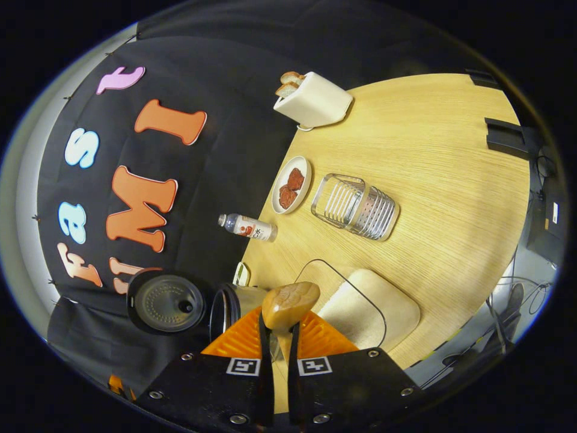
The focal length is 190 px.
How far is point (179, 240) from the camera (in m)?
0.799
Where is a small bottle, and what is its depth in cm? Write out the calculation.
Pixel: (239, 224)
Opposite edges: (219, 219), (275, 235)
Size in the image = √((275 - 219)² + (235 - 219)²) = 58 px
Real size ≈ 19.7 cm
Distance = focal length × real size / size in the image = 190 × 19.7 / 58 = 64.5 cm
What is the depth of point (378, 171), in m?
0.330
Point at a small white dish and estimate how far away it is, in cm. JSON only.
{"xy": [297, 163], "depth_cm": 63.2}
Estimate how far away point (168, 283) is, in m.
0.428
